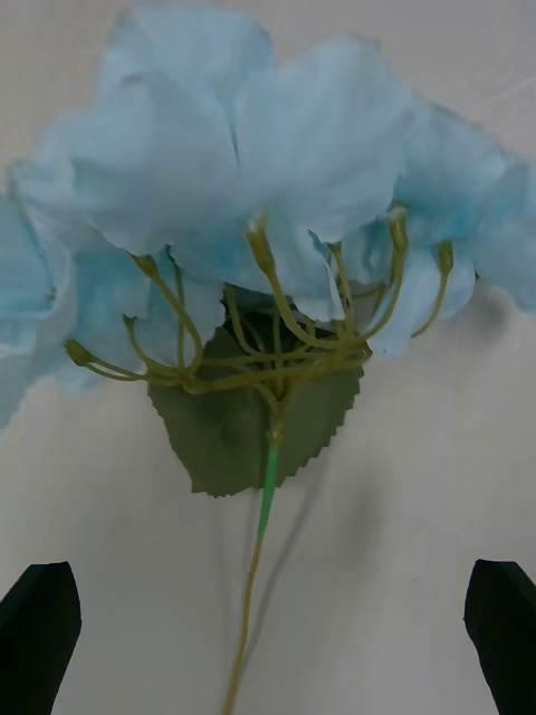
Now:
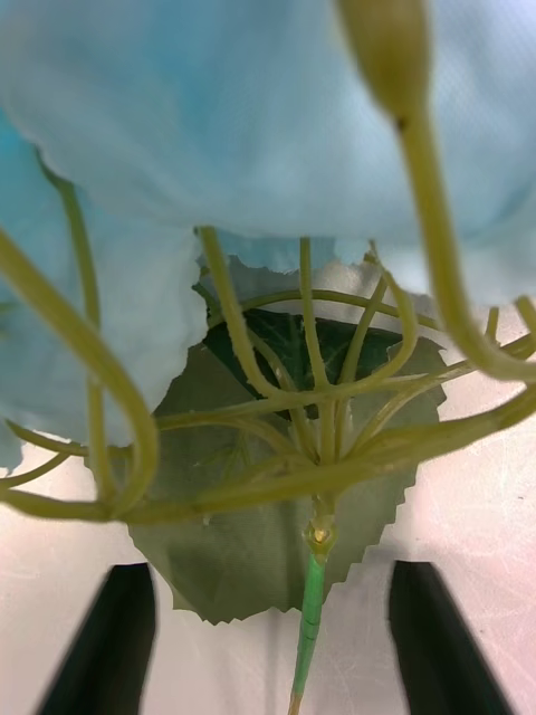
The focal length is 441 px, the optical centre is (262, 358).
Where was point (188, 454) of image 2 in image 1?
[210, 394]
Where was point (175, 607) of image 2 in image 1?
[193, 491]
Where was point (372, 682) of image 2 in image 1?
[309, 549]
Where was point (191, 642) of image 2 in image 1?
[200, 515]
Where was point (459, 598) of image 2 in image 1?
[364, 498]
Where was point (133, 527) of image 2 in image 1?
[173, 435]
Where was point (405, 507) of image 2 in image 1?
[336, 438]
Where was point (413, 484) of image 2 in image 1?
[342, 424]
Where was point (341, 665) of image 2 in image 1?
[291, 537]
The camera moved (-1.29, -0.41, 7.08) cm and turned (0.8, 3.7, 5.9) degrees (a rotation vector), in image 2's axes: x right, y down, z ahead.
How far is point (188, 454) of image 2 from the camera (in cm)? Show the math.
In image 1: (210, 394)
Lens distortion: small
Corrected for the turn = (210, 394) rotated by (-0.8, -3.7, -5.9) degrees = (185, 407)
Disparity in y = 407 - 454 = -47 px
Pixels from centre = 407 - 358 = 49 px
Depth = (focal length * move down - pixels from centre * move ahead) / disparity = (441 * (-0.41) - 49 * 7.08) / (-47) = (-180.81 - 346.92) / (-47) = -527.73 / (-47) = 11.2 cm
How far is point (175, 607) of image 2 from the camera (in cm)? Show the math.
In image 1: (193, 491)
Lens distortion: small
Corrected for the turn = (193, 491) rotated by (-0.8, -3.7, -5.9) degrees = (178, 507)
Disparity in y = 507 - 607 = -100 px
Pixels from centre = 507 - 358 = 149 px
Depth = (focal length * move down - pixels from centre * move ahead) / disparity = (441 * (-0.41) - 149 * 7.08) / (-100) = (-180.81 - 1054.92) / (-100) = -1235.73 / (-100) = 12.4 cm
